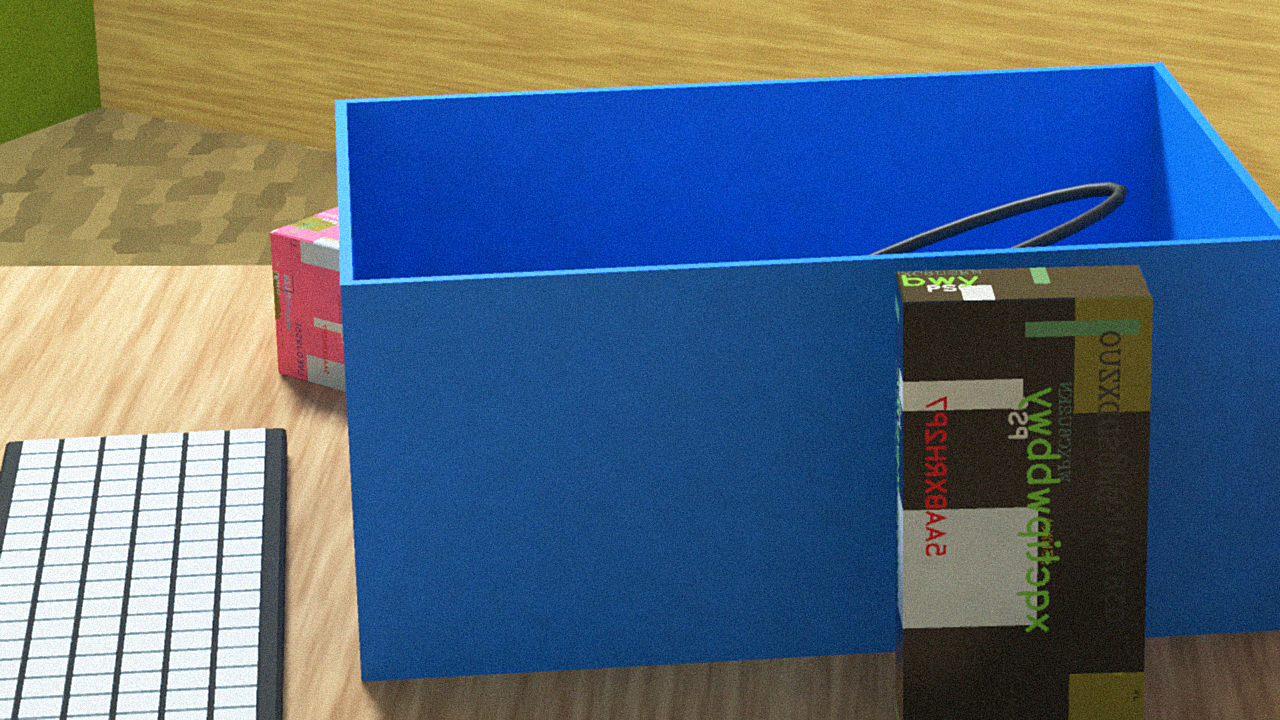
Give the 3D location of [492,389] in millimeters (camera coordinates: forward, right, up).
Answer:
(1516, -58, -12)

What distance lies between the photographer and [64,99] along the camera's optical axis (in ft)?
17.801

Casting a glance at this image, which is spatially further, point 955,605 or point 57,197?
point 57,197

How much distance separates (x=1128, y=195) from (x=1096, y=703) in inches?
14.99

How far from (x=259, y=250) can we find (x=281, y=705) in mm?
3382

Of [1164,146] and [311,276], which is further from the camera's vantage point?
[311,276]

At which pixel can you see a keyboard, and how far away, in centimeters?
(144, 577), 161.8 centimeters

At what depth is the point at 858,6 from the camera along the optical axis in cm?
471.0

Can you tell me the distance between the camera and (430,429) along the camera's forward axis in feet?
4.985

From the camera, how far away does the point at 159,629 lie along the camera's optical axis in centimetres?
156.6

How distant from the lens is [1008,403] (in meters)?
1.424

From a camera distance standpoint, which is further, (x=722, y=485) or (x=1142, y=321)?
(x=722, y=485)

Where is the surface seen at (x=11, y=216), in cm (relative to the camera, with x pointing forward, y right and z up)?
(502.3, -82.3, 18.8)

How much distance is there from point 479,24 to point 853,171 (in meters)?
3.323

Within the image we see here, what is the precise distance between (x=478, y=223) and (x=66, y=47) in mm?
3743

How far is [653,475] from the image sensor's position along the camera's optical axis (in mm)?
1534

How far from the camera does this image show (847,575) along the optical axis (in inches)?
61.26

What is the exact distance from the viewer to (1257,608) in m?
1.576
